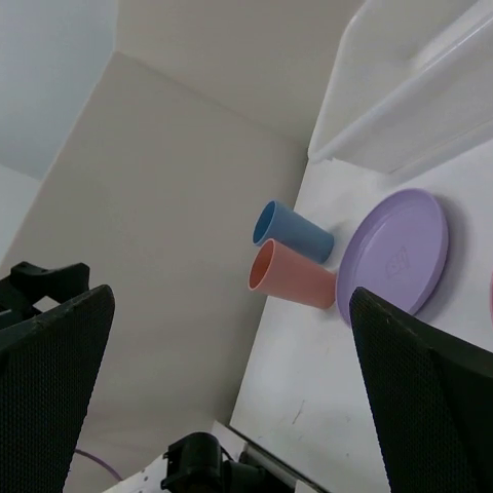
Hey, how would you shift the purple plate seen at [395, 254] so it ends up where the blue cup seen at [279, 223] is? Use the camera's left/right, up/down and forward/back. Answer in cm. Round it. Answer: 14 centimetres left, then 5 centimetres up, then 15 centimetres forward
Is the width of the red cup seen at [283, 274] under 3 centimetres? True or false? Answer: False
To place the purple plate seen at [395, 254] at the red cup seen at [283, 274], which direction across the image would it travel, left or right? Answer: Left
